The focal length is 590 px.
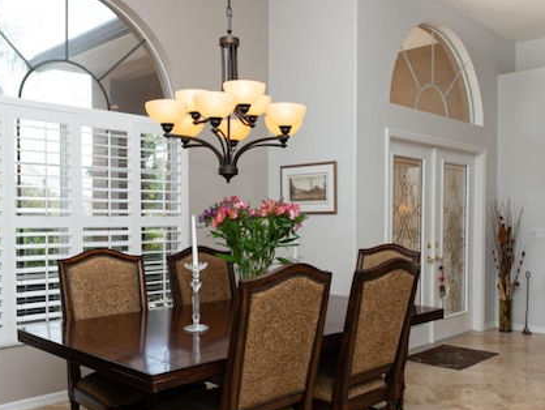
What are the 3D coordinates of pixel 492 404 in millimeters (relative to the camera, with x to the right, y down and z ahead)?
(1413, 1278, 3657)

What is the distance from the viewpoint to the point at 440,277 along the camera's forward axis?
5.51 m

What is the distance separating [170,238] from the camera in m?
4.48

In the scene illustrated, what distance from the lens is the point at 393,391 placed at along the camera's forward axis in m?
2.75

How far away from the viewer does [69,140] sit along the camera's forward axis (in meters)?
3.91

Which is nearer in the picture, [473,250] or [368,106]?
[368,106]

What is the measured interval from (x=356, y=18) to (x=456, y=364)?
2.84 m

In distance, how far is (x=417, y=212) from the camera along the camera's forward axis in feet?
17.3

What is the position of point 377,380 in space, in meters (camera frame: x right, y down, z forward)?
(0.50, 0.83, 2.72)

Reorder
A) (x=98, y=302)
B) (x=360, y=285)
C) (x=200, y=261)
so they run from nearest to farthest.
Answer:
(x=360, y=285)
(x=98, y=302)
(x=200, y=261)

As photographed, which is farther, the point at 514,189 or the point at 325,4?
the point at 514,189

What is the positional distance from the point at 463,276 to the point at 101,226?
11.9 feet

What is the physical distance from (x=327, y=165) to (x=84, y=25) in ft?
6.63

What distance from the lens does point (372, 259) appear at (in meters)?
3.53

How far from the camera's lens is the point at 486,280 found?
6.03m

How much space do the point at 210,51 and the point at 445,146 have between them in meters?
2.37

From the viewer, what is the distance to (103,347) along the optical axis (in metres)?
2.29

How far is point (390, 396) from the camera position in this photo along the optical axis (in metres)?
2.75

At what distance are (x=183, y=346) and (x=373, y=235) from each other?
106 inches

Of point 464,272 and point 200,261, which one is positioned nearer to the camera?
point 200,261

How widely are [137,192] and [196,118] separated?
1.40 meters

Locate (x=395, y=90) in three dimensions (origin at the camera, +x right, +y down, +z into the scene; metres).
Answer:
(1.06, -0.98, 5.06)

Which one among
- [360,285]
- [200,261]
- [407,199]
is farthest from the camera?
[407,199]
